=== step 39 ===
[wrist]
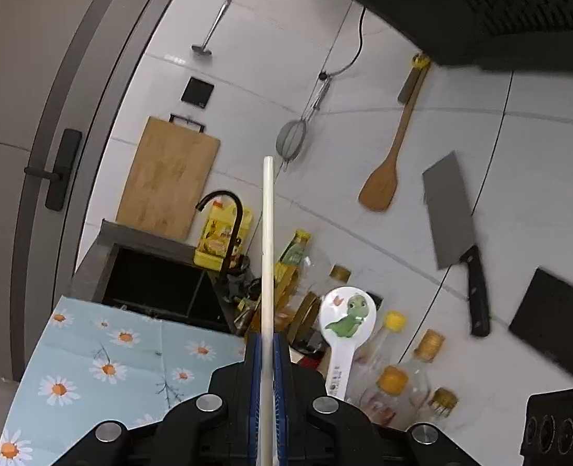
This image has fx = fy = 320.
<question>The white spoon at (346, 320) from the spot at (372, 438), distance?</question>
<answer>Approximately 0.086 m</answer>
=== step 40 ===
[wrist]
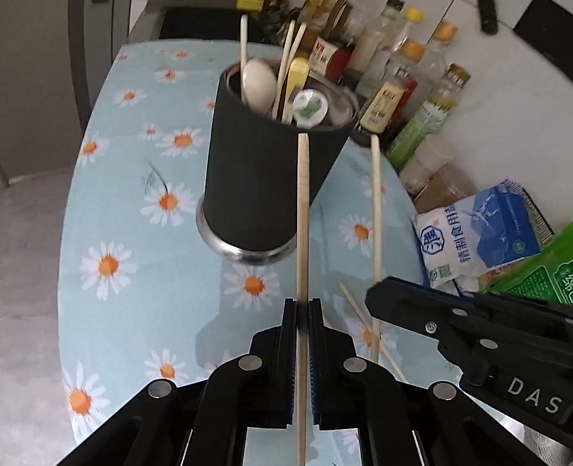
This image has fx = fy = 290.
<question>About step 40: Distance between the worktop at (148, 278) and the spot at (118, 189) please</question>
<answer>Approximately 0.120 m</answer>
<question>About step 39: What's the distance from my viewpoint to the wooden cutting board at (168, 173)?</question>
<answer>Approximately 0.986 m</answer>
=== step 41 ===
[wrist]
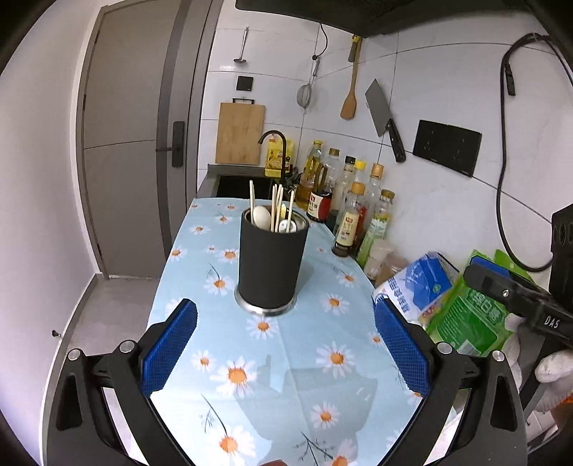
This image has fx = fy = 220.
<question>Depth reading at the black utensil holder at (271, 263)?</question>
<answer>Approximately 0.327 m</answer>
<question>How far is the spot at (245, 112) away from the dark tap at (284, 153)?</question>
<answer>Approximately 0.334 m</answer>
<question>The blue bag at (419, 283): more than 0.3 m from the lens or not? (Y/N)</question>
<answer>Y</answer>
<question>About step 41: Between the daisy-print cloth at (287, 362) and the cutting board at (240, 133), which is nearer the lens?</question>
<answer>The daisy-print cloth</answer>
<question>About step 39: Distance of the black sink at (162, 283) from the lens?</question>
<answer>Approximately 0.993 m</answer>
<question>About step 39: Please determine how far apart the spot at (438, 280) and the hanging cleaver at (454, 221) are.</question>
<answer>Approximately 0.092 m</answer>
